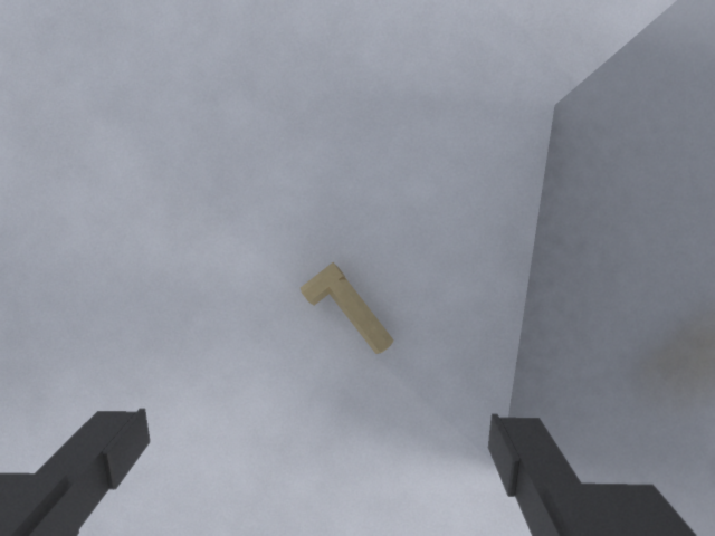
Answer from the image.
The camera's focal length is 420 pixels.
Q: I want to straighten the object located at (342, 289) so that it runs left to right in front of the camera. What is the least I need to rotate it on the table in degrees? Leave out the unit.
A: 52
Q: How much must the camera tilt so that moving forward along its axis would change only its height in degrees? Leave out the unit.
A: 3
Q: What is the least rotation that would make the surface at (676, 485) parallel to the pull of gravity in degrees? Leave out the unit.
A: 0
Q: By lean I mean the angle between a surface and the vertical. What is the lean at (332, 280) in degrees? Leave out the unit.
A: 90
